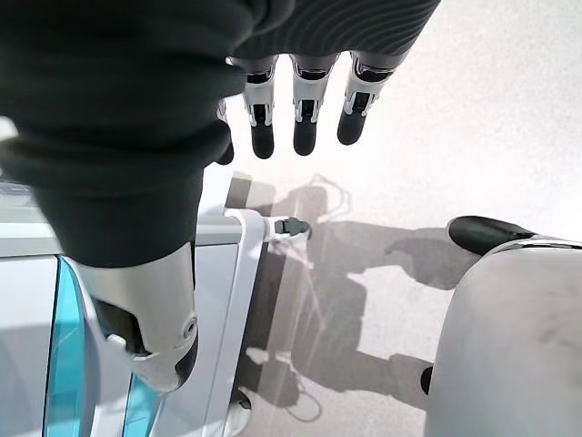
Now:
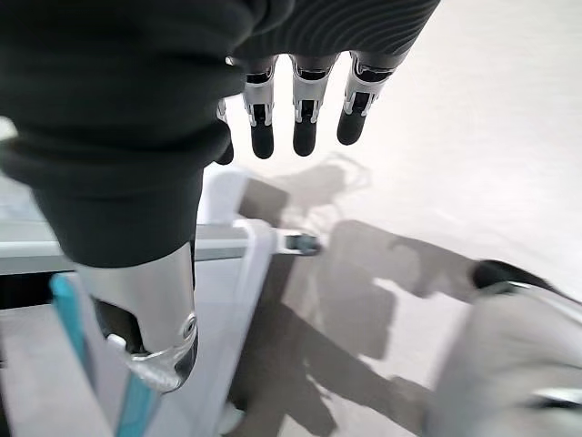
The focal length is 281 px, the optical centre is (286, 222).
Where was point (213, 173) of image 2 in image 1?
hidden
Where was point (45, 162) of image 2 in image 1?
on the gripper
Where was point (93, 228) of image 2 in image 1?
on the gripper
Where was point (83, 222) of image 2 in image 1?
on the gripper
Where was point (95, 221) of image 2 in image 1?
on the gripper
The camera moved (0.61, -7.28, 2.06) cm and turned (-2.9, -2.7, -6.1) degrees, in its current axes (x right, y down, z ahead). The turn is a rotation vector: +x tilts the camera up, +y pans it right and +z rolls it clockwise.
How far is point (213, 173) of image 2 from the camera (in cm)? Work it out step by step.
Match in image 1: hidden, so can't triangulate
Depth ≈ 54.7 cm
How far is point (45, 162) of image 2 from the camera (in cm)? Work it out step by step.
Match in image 1: it moves with the camera, so can't triangulate
Depth ≈ 4.6 cm
